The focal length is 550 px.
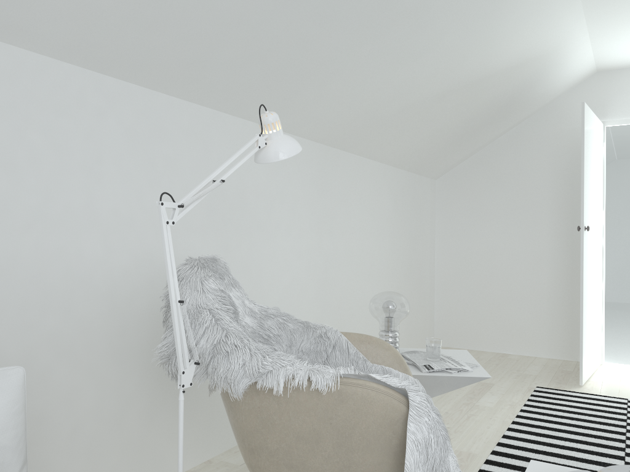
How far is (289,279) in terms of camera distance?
122 inches

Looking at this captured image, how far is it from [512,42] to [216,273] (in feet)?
8.57

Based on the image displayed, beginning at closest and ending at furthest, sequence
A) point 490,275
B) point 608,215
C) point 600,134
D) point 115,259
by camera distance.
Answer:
point 115,259
point 600,134
point 490,275
point 608,215

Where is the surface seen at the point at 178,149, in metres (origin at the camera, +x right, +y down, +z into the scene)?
(-0.59, -0.37, 2.34)

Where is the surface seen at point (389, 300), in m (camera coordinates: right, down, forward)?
(0.32, 0.28, 2.36)

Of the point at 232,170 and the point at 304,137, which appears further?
the point at 304,137

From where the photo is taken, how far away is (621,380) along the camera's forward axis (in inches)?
160

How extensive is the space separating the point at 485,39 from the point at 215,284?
239 centimetres

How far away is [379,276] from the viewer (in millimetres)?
4201

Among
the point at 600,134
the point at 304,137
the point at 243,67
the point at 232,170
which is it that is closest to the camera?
the point at 232,170

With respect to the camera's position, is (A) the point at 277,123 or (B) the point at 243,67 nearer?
(A) the point at 277,123

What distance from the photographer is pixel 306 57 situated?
8.22ft

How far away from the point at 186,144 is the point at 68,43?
26.4 inches

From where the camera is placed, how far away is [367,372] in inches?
75.8

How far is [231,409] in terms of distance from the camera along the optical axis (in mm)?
1515

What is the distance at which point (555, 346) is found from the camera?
4795 millimetres

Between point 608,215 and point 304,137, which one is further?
point 608,215

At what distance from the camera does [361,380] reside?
4.47ft

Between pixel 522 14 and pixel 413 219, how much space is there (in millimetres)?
2068

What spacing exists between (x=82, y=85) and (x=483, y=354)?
4.13 m

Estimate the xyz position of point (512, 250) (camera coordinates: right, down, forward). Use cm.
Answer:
(181, 13, 499)

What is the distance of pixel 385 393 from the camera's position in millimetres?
1338

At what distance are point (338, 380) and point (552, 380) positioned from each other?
325 cm
